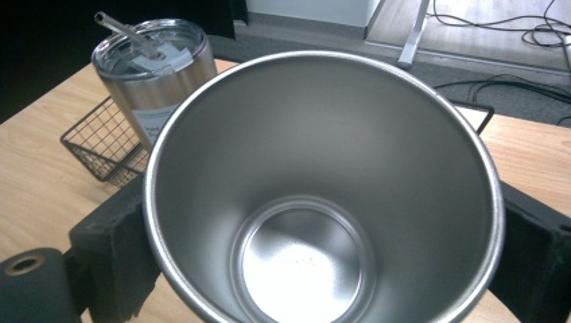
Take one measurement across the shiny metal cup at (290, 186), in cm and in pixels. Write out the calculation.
Physical span ≈ 7.9 cm
Endpoints: (144, 185), (498, 188)
Apparent span = √((498 - 144)² + (188 - 185)²) = 354 px
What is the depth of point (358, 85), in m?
0.09
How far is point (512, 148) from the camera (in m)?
0.34
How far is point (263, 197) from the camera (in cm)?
10.9
